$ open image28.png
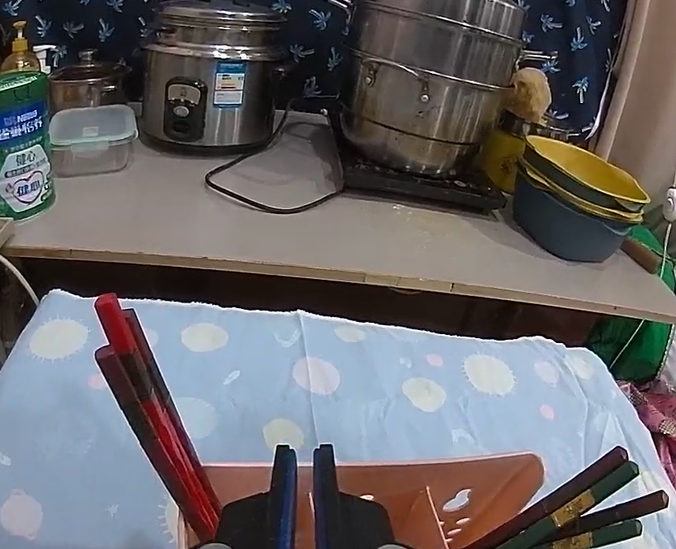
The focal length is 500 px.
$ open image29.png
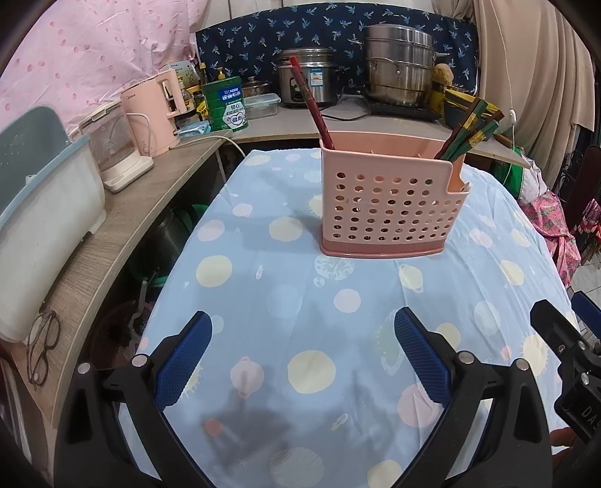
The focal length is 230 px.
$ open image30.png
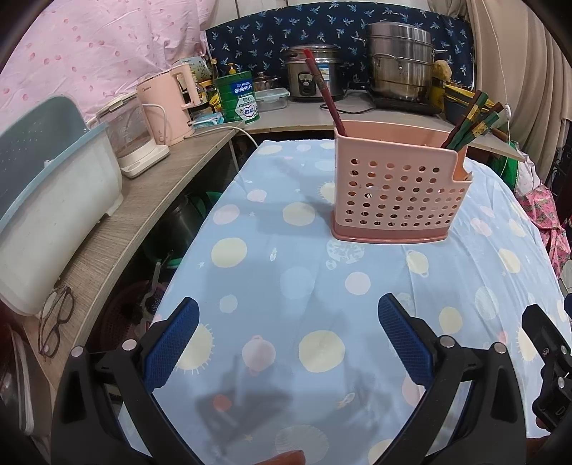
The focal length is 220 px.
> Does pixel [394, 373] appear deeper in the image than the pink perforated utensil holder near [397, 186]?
nope
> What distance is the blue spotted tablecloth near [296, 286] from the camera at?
9.9 in
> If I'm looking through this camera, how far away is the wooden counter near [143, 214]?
13.0 in
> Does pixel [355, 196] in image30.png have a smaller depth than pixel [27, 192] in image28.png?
yep
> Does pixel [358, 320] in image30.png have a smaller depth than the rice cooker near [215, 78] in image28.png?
yep
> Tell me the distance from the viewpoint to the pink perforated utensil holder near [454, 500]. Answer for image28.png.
10.3 in
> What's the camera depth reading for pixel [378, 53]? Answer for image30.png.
21.6 in
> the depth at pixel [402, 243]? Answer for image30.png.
10.8 in
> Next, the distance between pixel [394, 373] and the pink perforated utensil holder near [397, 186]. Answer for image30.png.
7.8 in
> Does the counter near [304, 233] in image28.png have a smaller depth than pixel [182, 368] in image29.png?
nope
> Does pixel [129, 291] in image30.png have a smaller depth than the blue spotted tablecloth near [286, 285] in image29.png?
nope
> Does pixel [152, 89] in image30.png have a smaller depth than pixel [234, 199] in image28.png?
yep
